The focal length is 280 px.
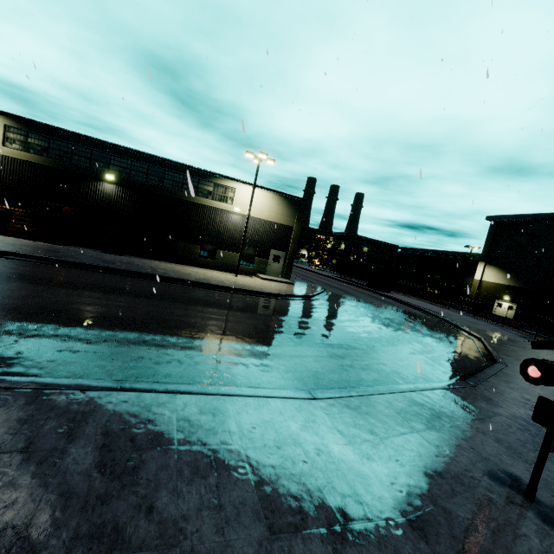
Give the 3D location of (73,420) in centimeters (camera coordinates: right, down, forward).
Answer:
(-275, 194, 374)

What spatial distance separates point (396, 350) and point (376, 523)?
9.62 m

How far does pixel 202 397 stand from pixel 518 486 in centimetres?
538

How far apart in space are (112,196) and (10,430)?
2186cm

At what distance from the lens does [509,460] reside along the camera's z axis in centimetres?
512

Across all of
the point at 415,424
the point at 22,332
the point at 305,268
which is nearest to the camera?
the point at 415,424

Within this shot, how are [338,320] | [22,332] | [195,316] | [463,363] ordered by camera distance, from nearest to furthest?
[22,332], [195,316], [463,363], [338,320]

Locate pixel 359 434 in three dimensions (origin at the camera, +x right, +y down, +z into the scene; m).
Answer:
(1.47, 2.78, 4.91)

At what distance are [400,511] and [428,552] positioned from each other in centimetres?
47

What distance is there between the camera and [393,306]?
2709 cm

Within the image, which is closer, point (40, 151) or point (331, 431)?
point (331, 431)

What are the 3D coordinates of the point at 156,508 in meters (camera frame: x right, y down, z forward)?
(-1.24, 2.37, 2.83)

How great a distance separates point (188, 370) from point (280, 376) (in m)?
2.28

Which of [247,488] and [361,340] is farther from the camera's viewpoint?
[361,340]

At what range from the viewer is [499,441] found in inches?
225

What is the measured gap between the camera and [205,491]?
3.15m

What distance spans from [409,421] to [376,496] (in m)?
2.52

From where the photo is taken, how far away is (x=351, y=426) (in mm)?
5086

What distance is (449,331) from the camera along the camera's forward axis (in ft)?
65.6

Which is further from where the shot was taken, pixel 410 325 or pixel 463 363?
pixel 410 325

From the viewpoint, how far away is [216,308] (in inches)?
480

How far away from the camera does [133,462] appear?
3.30m

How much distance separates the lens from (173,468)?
3346mm
